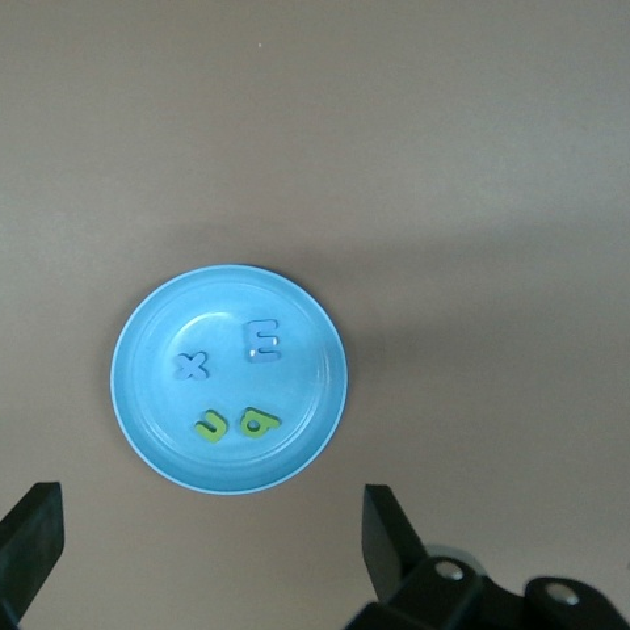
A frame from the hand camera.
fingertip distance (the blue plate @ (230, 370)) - 28.8 cm.
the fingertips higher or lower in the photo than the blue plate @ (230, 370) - Lower.
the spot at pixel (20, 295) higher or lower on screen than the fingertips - Higher.
